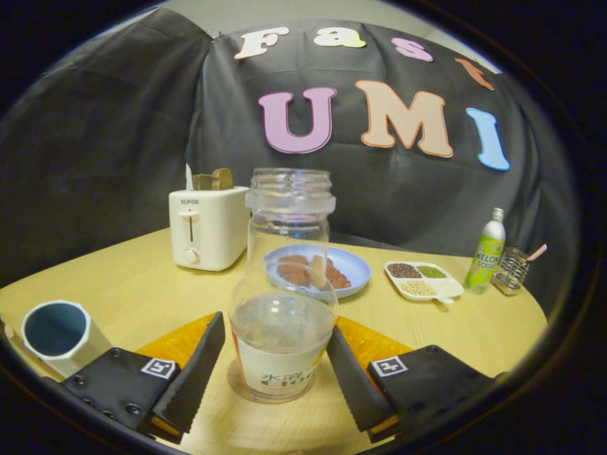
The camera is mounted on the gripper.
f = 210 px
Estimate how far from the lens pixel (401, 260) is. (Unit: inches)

18 in

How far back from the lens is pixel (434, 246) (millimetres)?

633 mm

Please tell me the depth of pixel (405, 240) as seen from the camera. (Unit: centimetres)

67 cm

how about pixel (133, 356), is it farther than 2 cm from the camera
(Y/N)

Y

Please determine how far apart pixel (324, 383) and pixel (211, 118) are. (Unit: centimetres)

111 cm

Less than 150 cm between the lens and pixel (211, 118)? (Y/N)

Y

